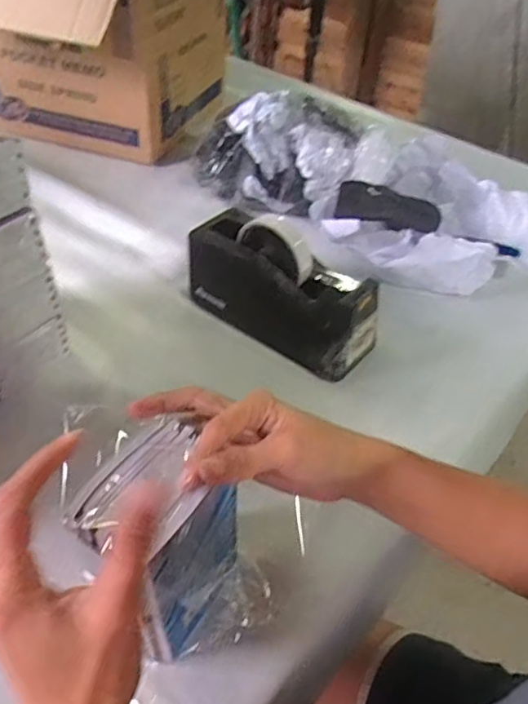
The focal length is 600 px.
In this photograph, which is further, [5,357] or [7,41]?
[7,41]

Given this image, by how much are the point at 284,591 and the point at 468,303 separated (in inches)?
17.11

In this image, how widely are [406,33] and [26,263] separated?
80.17 inches

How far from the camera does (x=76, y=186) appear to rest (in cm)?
82.3

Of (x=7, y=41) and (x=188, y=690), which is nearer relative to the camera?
(x=188, y=690)

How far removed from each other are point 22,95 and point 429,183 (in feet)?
1.928

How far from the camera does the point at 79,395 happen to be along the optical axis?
577 mm

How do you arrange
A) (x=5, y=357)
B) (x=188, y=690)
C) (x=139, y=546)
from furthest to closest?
(x=5, y=357), (x=188, y=690), (x=139, y=546)

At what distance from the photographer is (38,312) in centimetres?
53.9

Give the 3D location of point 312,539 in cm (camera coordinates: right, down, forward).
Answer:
(3.8, 14.9, 47.5)

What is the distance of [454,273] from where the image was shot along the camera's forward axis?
67.1cm

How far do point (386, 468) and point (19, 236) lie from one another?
339 mm

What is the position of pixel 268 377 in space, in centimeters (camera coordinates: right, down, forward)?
(0.5, 2.6, 60.5)

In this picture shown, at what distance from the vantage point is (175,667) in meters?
0.392

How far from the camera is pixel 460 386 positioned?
24.67 inches

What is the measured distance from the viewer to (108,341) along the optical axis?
615mm

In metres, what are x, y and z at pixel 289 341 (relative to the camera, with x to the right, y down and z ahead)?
(0.025, -0.011, 0.595)

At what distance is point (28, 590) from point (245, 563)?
0.223 m

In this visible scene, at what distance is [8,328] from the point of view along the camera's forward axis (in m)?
0.517

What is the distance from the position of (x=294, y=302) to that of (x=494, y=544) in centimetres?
27.8

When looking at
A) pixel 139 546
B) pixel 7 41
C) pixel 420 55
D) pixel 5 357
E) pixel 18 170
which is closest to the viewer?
pixel 139 546

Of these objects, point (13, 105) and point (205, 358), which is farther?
point (13, 105)

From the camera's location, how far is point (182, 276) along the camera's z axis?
67.7cm
